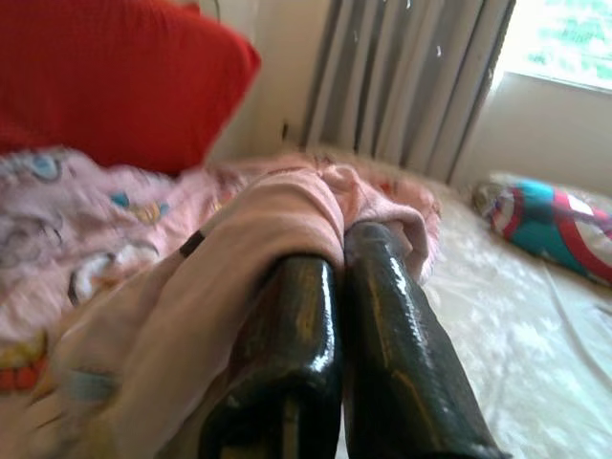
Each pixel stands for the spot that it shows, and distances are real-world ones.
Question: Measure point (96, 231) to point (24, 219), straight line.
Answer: roughly 10.4 centimeters

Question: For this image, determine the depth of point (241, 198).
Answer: roughly 9.9 centimeters

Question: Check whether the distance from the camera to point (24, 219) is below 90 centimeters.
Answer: yes

